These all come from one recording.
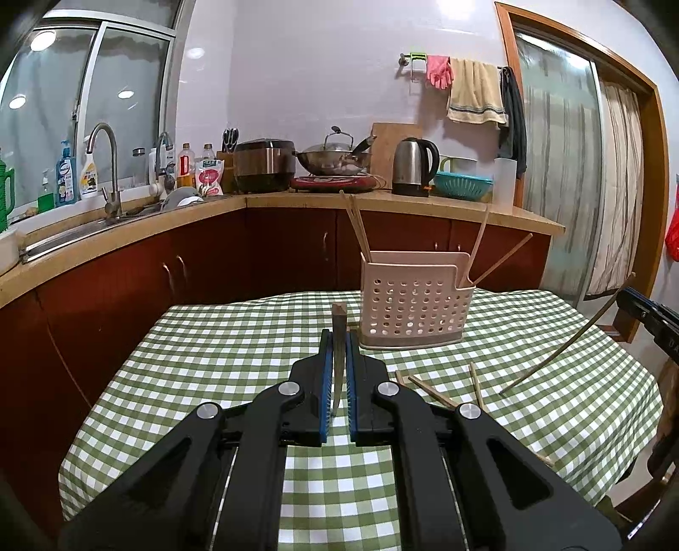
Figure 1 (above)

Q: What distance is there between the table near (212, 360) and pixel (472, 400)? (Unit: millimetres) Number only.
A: 389
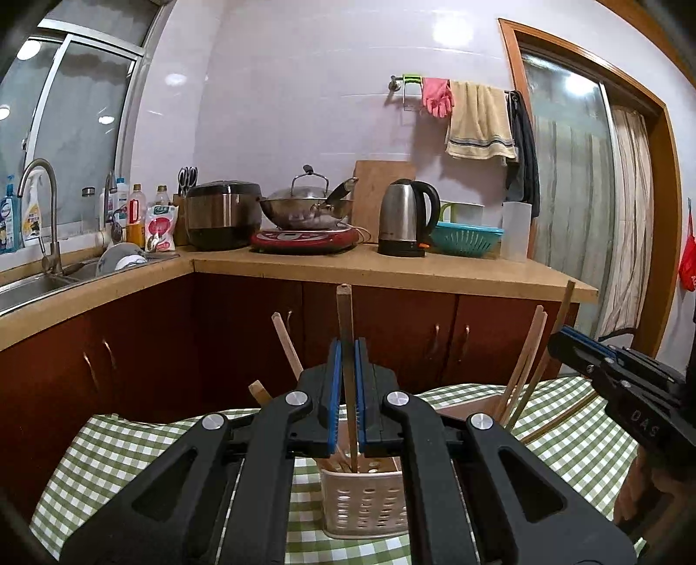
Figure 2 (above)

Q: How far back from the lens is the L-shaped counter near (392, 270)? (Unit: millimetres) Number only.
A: 605
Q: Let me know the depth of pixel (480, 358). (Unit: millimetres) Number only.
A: 601
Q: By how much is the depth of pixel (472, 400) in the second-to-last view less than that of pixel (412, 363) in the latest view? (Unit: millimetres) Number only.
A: 344
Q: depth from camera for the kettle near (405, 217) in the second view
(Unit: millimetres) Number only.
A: 764
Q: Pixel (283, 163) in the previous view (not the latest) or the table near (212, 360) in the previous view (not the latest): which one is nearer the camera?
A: table near (212, 360) in the previous view (not the latest)
